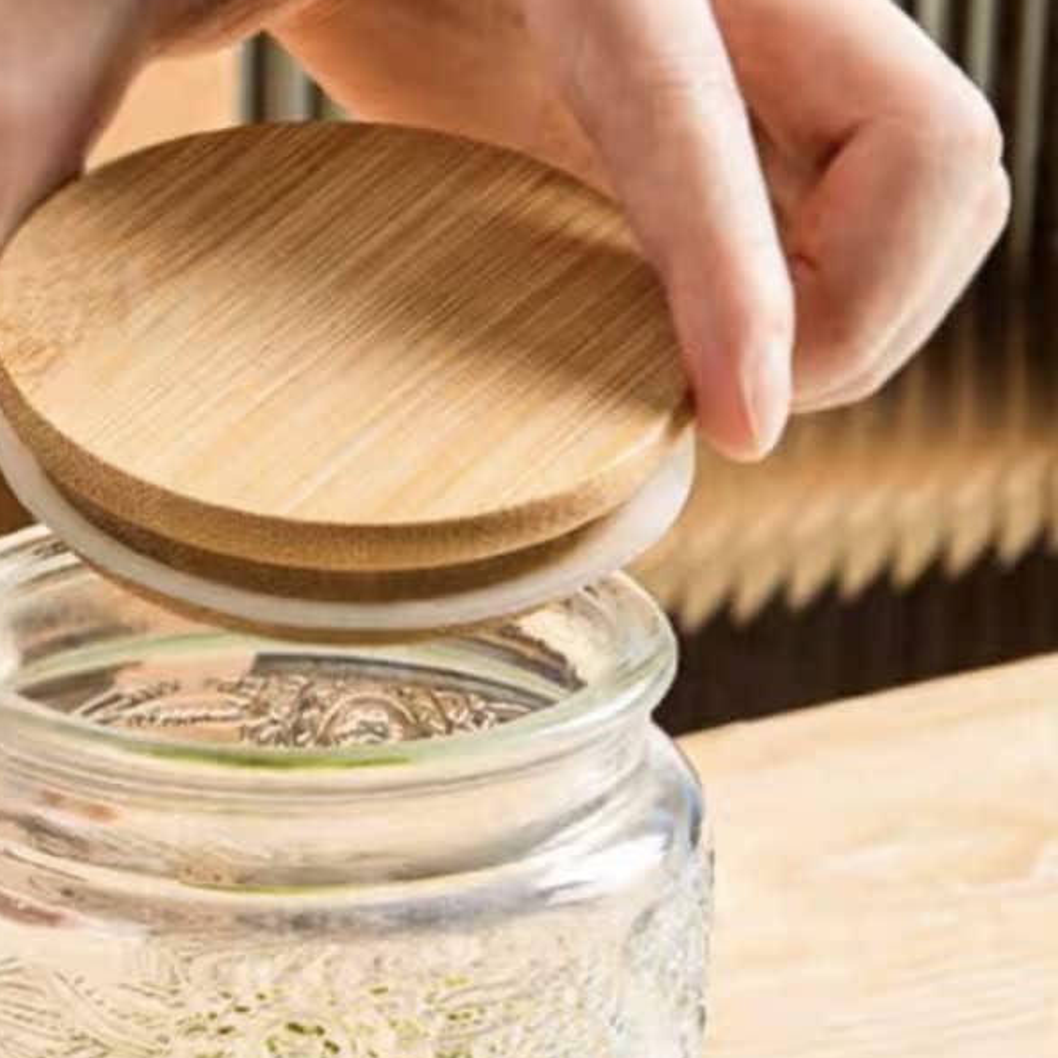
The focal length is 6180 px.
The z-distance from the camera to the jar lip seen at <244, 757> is 70.6 centimeters.
